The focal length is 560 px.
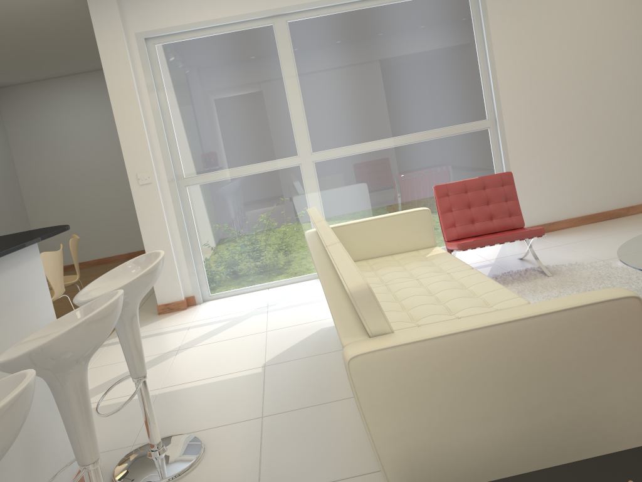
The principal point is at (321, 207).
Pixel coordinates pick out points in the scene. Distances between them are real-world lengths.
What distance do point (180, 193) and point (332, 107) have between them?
1.74 meters

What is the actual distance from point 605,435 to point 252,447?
1.61 metres

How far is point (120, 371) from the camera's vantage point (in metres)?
4.10

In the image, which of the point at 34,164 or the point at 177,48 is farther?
the point at 34,164

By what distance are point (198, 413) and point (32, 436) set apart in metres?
1.06

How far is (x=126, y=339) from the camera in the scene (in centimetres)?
260

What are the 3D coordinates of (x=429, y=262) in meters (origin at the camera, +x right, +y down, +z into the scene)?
(0.74, 0.37, 3.82)

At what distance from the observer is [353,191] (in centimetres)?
568

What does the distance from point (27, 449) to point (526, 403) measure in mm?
1904

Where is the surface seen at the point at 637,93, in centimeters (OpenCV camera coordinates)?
(327, -119, 574)

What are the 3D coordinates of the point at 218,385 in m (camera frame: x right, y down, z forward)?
(-0.65, 1.12, 3.51)

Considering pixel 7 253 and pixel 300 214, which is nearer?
pixel 7 253

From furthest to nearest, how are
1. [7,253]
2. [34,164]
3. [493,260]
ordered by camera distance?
[34,164], [493,260], [7,253]

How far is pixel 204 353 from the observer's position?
4.15 metres

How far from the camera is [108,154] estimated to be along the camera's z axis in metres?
9.35

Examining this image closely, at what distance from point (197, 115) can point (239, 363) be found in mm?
2658

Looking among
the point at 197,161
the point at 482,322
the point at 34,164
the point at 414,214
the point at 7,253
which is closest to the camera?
the point at 482,322

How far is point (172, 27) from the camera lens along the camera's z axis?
5.30 metres

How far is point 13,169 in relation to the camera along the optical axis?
361 inches

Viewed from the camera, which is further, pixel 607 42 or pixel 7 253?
pixel 607 42

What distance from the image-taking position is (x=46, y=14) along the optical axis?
19.0ft

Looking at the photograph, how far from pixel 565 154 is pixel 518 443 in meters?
4.59

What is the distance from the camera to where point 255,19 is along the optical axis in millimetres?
5404
